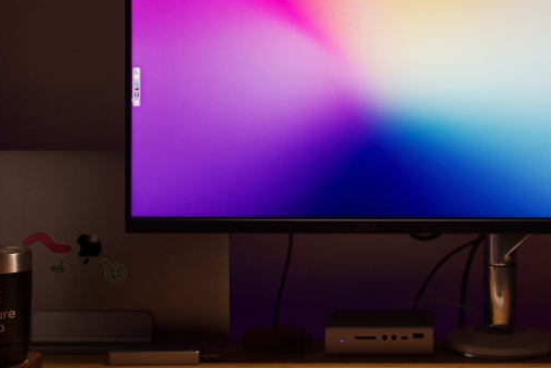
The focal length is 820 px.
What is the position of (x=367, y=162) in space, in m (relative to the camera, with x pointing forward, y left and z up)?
(1.26, -0.14, 0.03)

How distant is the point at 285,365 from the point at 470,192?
39 cm

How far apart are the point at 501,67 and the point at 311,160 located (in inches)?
12.7

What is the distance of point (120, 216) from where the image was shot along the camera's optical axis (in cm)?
141

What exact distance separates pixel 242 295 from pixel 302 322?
125 mm

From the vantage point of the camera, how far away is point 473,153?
1.23 m

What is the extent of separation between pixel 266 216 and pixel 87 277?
34cm

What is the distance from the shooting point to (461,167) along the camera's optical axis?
1.23 m

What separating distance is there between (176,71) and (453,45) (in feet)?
1.39

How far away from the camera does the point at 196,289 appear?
1398mm

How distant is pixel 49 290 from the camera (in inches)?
56.3

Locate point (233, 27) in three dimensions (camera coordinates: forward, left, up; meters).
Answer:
(1.27, 0.06, 0.24)

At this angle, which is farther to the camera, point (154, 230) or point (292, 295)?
point (292, 295)

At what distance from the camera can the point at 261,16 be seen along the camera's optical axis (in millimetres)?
1263

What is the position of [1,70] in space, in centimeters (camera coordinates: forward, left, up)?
(163, 50, 21)

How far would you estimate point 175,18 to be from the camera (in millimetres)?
1286

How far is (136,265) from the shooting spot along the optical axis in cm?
141

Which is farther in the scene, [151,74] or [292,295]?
[292,295]

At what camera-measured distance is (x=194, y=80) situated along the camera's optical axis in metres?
1.29

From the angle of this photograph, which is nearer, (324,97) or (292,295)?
(324,97)

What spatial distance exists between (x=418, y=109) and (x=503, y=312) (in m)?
0.37
